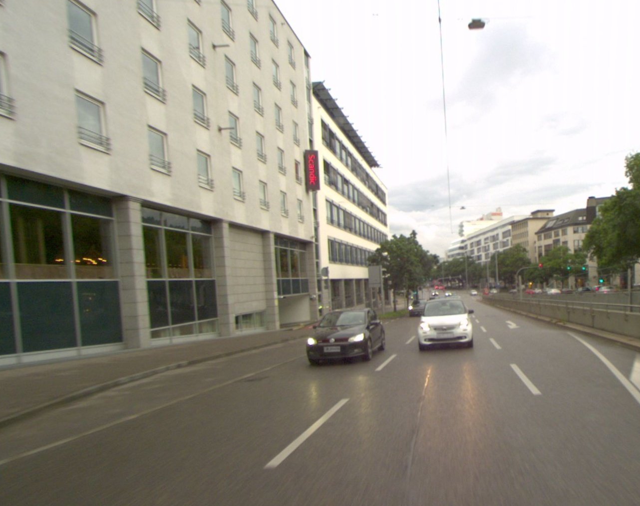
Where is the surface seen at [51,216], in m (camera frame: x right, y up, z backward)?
(-8.86, 1.09, -18.90)

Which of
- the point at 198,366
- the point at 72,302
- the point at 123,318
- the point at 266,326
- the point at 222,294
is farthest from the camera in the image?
the point at 266,326

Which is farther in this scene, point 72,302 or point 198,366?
point 72,302

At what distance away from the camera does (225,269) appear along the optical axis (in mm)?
24004

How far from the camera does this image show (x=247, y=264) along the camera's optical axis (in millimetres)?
27222

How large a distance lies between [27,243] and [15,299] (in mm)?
2009

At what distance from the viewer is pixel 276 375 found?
11.6 meters

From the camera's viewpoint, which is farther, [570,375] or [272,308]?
[272,308]

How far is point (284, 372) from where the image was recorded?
12.3 meters

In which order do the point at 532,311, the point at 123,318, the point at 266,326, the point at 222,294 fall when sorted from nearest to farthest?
the point at 123,318 < the point at 222,294 < the point at 532,311 < the point at 266,326

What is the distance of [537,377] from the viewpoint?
786 centimetres

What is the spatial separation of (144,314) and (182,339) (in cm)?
330

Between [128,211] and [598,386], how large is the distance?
16.2 metres

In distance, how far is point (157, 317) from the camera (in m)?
19.6

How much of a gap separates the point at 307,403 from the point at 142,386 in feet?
15.6

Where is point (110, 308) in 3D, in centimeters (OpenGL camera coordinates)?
(-670, -200, -1750)

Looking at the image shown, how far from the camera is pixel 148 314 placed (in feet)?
60.2

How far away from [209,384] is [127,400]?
1.74m

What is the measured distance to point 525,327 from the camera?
17.9 meters

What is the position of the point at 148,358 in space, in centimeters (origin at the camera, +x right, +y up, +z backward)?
(-484, -322, -1499)

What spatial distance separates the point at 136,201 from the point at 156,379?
27.7ft

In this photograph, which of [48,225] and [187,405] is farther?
[48,225]

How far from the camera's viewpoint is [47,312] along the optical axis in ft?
49.9
